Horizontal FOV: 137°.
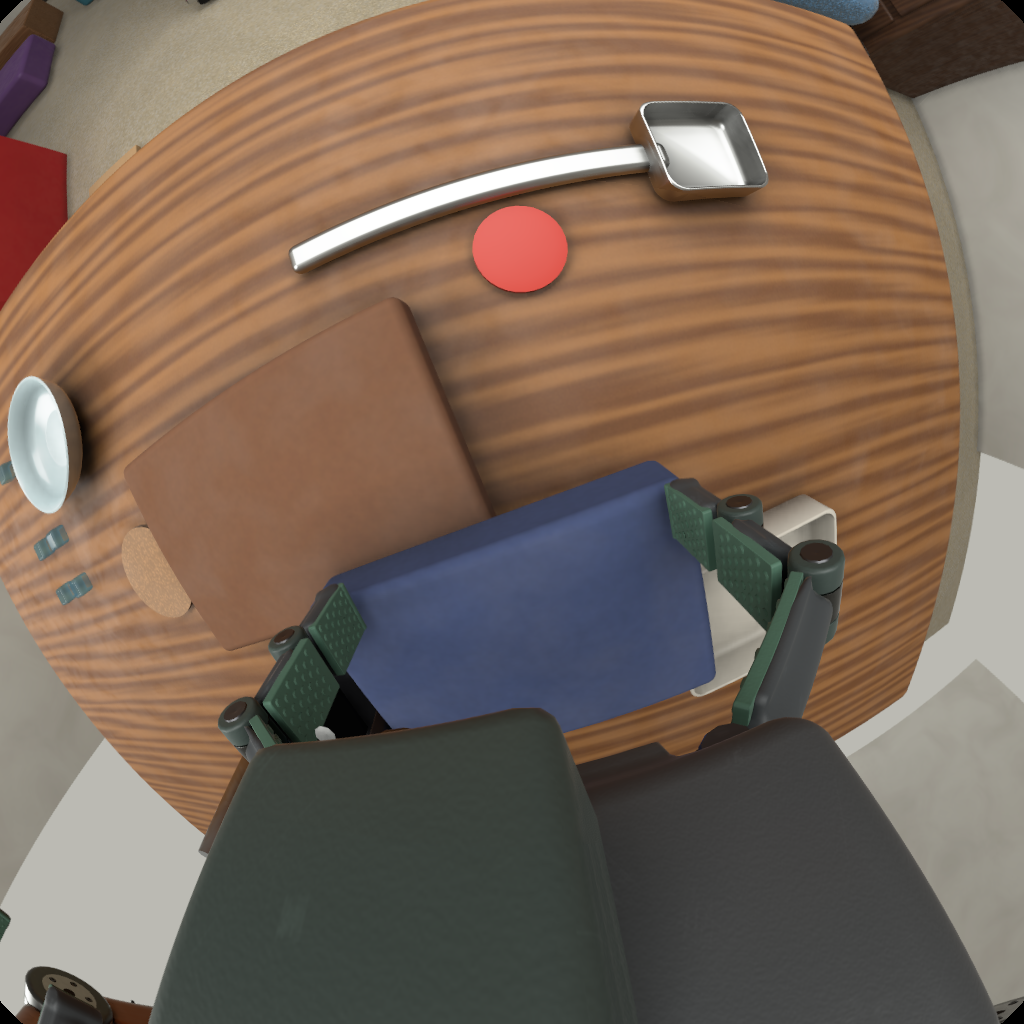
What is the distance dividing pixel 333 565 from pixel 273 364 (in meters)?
0.114

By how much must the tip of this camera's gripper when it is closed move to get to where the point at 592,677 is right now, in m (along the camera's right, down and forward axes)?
(0.044, 0.065, 0.035)

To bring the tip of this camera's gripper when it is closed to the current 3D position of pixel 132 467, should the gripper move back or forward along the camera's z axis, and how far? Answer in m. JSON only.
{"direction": "forward", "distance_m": 0.025}

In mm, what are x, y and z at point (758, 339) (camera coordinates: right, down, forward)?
(152, -106, 218)

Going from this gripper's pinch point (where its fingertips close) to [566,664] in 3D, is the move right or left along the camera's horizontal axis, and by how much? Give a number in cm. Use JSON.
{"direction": "right", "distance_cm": 2.9}

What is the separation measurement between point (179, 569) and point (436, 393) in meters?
0.209

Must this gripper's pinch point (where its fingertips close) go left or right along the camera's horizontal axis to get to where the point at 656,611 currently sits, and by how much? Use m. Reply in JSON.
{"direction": "right", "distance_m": 0.071}

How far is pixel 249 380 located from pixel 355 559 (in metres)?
0.114

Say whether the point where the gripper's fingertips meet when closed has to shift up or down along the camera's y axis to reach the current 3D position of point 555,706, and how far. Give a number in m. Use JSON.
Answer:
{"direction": "down", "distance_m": 0.085}

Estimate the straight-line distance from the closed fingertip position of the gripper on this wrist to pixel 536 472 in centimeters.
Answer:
8.5

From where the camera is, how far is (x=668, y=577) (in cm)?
18.5

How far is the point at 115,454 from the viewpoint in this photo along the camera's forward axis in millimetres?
220

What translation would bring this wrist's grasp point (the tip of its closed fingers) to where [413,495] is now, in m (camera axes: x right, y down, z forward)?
(-0.048, -0.028, 0.042)

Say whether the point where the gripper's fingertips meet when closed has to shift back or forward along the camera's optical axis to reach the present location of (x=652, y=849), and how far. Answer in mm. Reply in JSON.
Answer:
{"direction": "back", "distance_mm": 139}

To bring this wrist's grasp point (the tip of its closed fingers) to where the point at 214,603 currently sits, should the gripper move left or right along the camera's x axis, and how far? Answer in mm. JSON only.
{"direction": "left", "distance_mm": 195}

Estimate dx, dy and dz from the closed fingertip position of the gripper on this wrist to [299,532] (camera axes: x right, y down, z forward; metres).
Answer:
(-0.116, -0.009, 0.046)

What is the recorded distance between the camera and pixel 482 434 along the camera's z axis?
9.20 inches

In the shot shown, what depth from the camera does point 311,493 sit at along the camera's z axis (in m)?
0.210

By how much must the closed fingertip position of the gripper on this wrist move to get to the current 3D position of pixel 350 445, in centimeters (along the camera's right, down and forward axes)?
(-7.9, -5.3, 3.1)

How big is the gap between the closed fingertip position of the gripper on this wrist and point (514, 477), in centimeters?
8.2
